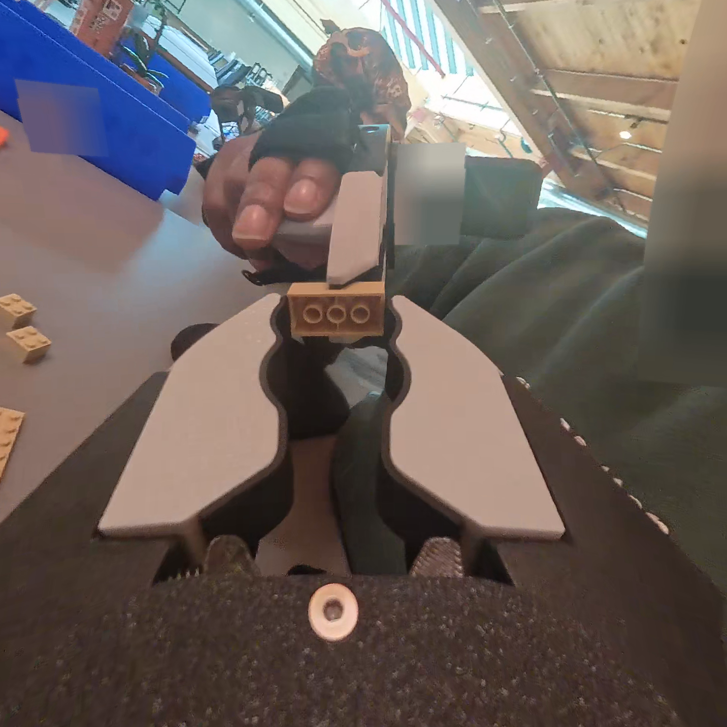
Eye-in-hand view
Query: Estimate the distance that separates the surface at (341,100) and the tan two-by-four brick located at (334,315). Tell me briefly.
Result: 11.5 centimetres
Query: Along the viewing direction, how far away is the tan two-by-four brick located at (334,315)? Tell me briefly.
Result: It's about 13.6 centimetres away.
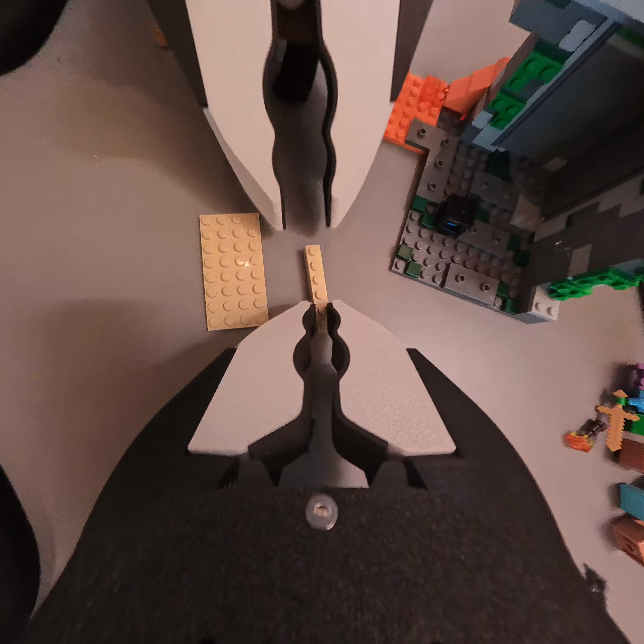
Query: Estimate the distance that separates the narrow tan strip located at (316,275) and the surface at (210,380). Tell me briefly.
Result: 8.4 centimetres
Query: Along the viewing direction, how far away is the partly built model located at (488,226)? Tell me briefly.
Result: It's about 16.6 centimetres away.
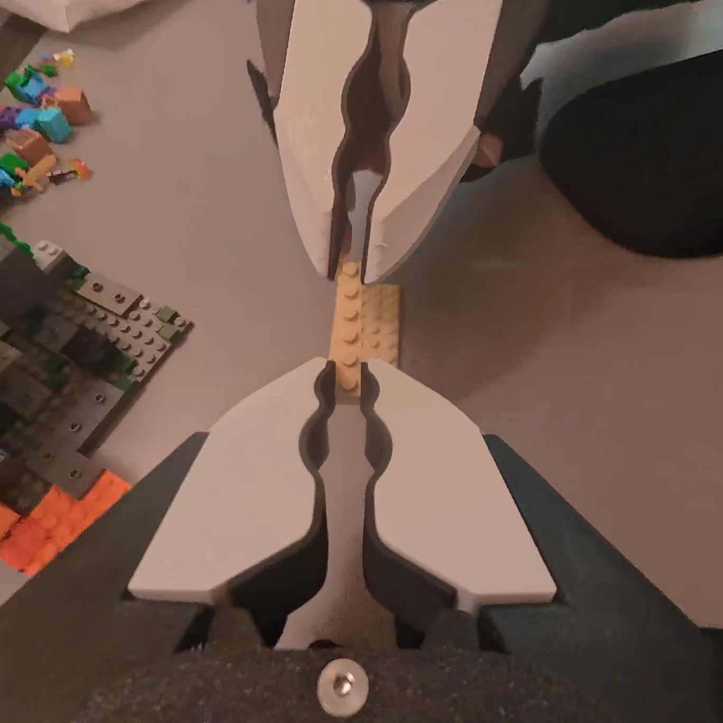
Query: Estimate the distance that separates the tabletop located at (612,381) and the surface at (540,274). Tell me briefly.
Result: 6.6 centimetres
Query: Along the viewing direction, how far away is the surface at (400,185)? Tell me briefly.
Result: It's about 13.5 centimetres away.
